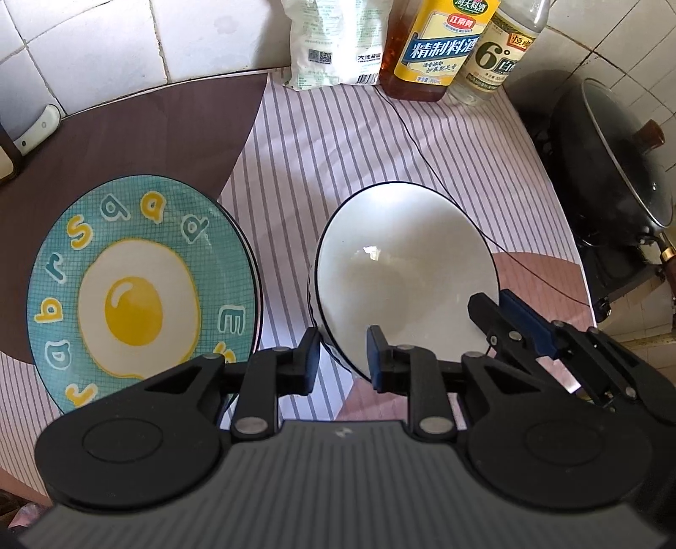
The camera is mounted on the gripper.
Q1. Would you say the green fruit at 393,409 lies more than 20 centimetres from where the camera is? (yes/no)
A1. Green fruit not visible

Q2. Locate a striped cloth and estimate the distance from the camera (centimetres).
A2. 443,160, 32.5 centimetres

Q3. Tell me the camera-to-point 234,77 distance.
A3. 28.6 centimetres

